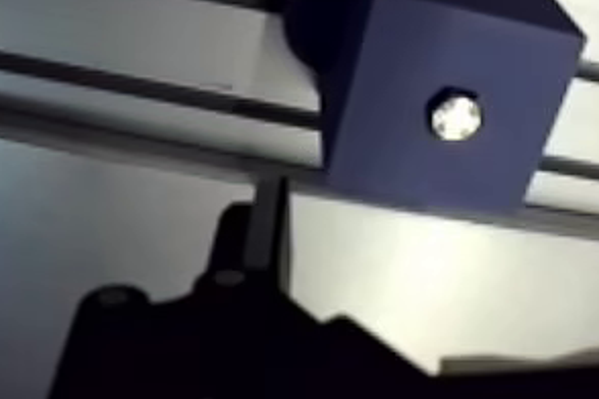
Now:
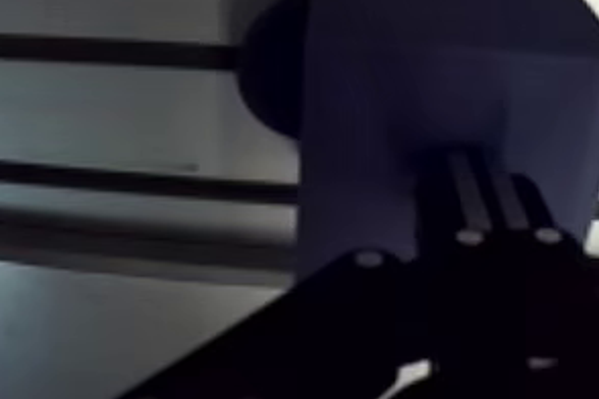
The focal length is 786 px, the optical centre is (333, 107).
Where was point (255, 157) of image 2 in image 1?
[283, 84]
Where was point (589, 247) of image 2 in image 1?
[522, 191]
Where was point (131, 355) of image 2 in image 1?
[140, 243]
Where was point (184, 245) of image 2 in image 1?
[204, 151]
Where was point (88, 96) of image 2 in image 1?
[153, 18]
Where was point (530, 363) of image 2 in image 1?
on the gripper
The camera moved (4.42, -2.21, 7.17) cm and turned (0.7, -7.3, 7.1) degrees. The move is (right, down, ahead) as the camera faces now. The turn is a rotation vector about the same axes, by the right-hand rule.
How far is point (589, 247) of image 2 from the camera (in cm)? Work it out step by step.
Same point in image 1: (522, 191)
Lens distortion: too large to triangulate
Depth ≈ 27.9 cm
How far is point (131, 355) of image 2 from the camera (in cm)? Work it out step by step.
Same point in image 1: (140, 243)
Lens distortion: too large to triangulate
Depth ≈ 29.2 cm
